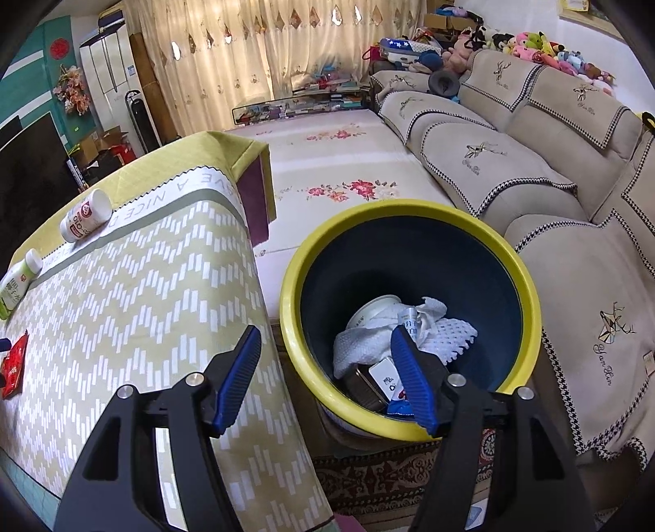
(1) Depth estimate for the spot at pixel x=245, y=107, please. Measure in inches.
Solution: around 83.2 in
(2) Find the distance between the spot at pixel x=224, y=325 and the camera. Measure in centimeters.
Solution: around 14.8 cm
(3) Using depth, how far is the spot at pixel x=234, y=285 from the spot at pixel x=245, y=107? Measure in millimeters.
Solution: around 2655 mm
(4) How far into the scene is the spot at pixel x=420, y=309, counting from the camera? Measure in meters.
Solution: around 0.309 m
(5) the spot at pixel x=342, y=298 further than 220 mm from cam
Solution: yes
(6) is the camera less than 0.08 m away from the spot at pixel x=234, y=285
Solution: no
